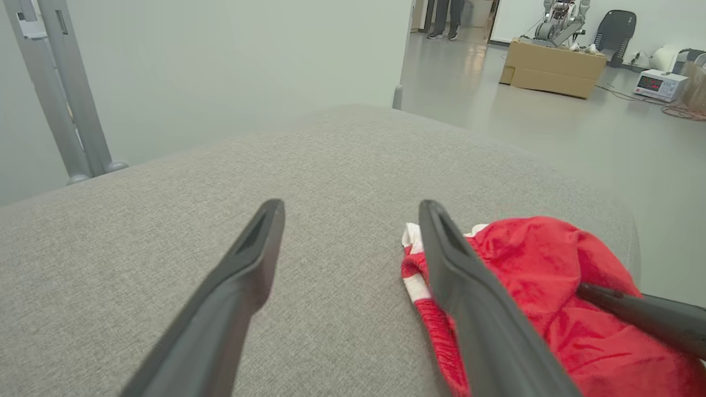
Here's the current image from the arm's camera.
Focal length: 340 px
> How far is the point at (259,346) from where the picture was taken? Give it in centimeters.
19.4 centimeters
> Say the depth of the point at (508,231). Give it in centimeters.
25.2 centimeters
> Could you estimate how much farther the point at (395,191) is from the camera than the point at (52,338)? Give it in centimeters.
17.7 centimeters
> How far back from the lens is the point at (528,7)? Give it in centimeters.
333.8 centimeters
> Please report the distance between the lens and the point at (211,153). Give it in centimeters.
41.4 centimeters
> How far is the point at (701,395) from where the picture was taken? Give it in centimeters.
18.2 centimeters
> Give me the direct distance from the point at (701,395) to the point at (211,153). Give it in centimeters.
47.0 centimeters
